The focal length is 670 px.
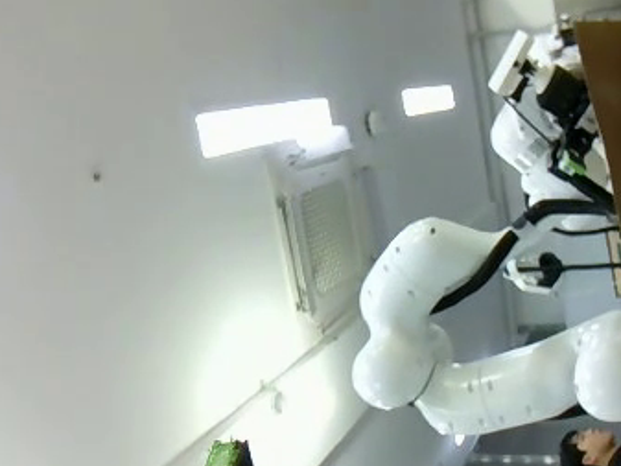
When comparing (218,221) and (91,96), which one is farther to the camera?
(218,221)

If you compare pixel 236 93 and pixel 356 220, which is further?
pixel 356 220

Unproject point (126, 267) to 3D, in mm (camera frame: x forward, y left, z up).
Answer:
(2265, 639, -115)

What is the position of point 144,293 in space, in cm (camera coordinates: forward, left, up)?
(233.8, 59.3, -21.0)

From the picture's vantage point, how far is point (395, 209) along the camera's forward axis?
166.36 inches

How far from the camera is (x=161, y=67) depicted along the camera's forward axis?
245.3 centimetres

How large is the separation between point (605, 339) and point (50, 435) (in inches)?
67.55

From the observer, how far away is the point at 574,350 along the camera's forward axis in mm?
862

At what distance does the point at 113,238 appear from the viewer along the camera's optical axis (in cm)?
222.7

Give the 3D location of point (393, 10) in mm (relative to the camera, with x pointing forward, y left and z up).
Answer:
(4463, -544, 1551)

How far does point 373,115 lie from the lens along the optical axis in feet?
13.276

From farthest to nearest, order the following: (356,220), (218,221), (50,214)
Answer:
(356,220) → (218,221) → (50,214)

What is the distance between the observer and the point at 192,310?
2.552 metres

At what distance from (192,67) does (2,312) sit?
1.255 meters

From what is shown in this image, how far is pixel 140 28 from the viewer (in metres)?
2.357

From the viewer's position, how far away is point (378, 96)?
4.140 metres

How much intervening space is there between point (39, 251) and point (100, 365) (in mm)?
440

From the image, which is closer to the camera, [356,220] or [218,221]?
[218,221]

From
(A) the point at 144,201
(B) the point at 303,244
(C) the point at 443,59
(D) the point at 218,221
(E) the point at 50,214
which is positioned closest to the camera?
(E) the point at 50,214

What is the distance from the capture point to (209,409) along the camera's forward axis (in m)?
2.579

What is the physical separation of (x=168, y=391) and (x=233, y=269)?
61.0 cm

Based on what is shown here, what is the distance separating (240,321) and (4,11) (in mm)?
1561

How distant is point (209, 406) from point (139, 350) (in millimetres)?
446
